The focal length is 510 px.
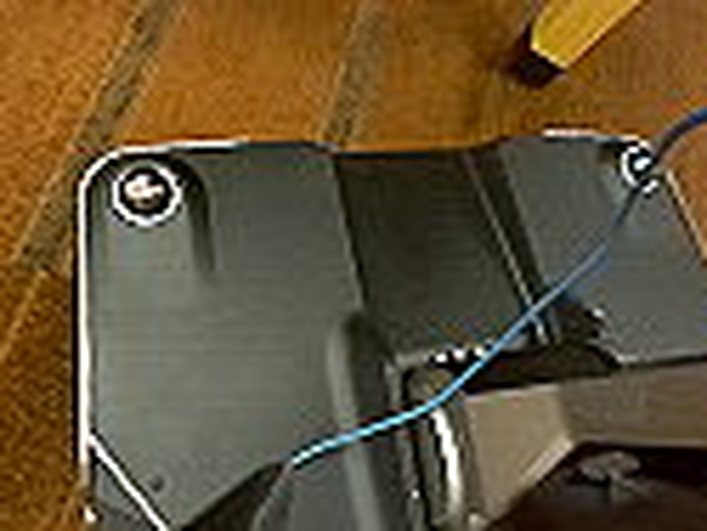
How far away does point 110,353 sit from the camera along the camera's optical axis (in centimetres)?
39.9

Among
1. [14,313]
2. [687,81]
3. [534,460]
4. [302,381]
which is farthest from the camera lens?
[687,81]

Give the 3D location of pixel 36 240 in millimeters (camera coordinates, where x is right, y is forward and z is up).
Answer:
(-425, 697, 34)

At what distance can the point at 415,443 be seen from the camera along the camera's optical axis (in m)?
0.36

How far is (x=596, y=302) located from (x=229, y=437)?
0.38m

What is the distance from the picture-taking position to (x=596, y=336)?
0.51 m

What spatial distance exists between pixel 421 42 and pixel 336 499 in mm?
764

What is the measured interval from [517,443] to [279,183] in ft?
0.99

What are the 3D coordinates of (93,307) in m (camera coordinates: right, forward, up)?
(-0.205, 0.408, -0.033)

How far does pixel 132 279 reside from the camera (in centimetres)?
42.1

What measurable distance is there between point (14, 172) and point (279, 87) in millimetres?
391

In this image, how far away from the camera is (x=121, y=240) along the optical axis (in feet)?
1.41

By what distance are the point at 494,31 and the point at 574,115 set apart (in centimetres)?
22.8

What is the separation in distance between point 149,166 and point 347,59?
21.47 inches

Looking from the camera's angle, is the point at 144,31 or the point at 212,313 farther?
the point at 144,31

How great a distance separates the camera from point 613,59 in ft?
3.29

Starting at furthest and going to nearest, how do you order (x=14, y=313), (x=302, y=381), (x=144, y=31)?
(x=144, y=31) > (x=14, y=313) > (x=302, y=381)

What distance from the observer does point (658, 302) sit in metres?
0.55

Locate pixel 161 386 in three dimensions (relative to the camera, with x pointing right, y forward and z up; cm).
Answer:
(-14.8, 39.8, -9.4)

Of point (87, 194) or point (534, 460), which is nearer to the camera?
point (534, 460)

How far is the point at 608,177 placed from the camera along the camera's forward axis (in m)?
0.59

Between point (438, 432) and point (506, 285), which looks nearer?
point (438, 432)

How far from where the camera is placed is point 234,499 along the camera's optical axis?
0.330 feet
